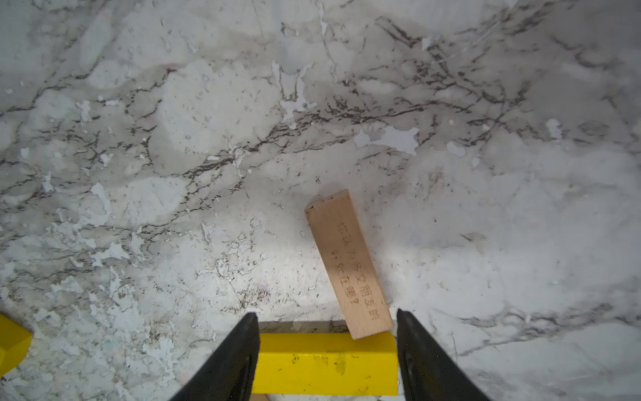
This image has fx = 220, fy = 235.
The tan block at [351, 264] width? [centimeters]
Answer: 2.4 cm
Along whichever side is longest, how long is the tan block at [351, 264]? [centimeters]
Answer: 7.7 cm
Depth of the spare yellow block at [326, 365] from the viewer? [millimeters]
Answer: 132 mm
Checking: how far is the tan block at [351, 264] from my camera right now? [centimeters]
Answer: 11.8 cm
